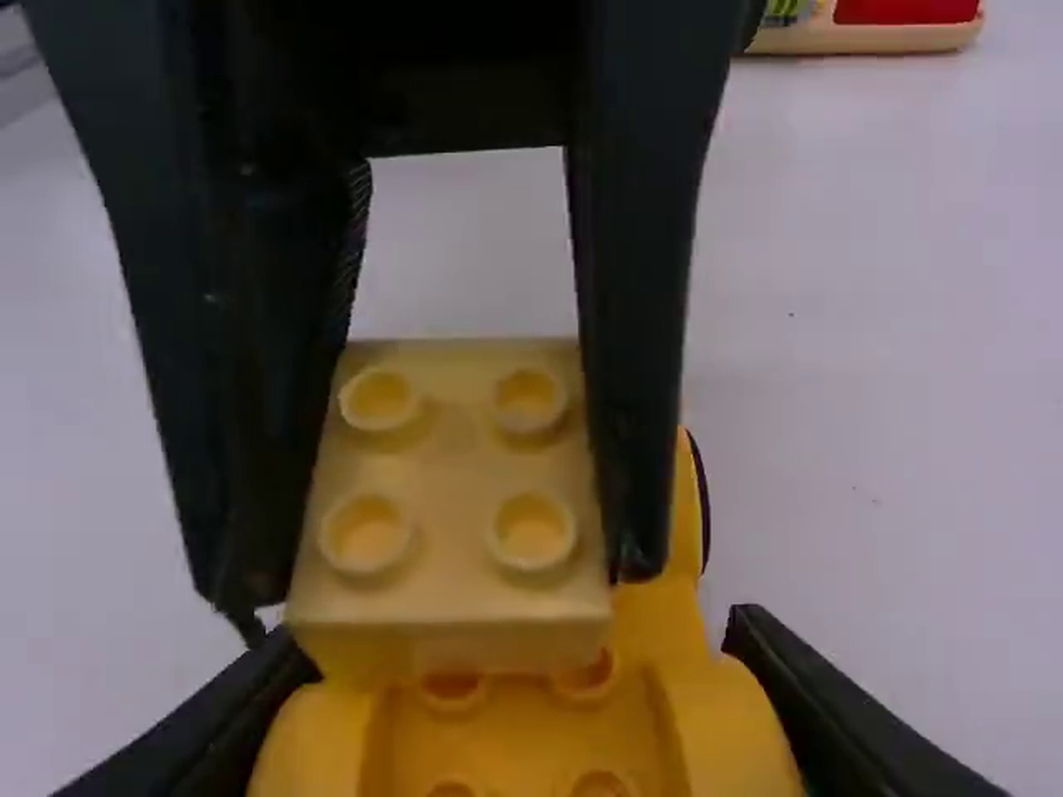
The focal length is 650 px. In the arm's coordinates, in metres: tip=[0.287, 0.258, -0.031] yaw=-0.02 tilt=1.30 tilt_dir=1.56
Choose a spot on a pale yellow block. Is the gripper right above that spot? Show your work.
Pale yellow block: at (457, 457)
Spot straight below the gripper: (538, 644)
Gap right in the picture ≈ -0.008 m
Gap up in the picture ≈ 0.003 m
Picture right, in the arm's axes = (cos(yaw), sin(yaw)) = (cos(-0.02), sin(-0.02)) = (1.000, -0.020)
Picture up, in the arm's axes = (-sin(yaw), cos(yaw)) = (0.020, 1.000)
Move = gap right × picture right + gap up × picture up = -0.008 × (1.000, -0.020) + 0.003 × (0.020, 1.000) = (-0.008, 0.003) m
New position = tip + move = (0.287, 0.258) + (-0.008, 0.003) = (0.279, 0.261) m
Length of the move = √((-0.008)² + 0.003²) = 0.009 m
Lined up (within 0.02 m)? 0.009 < 0.02, so yes
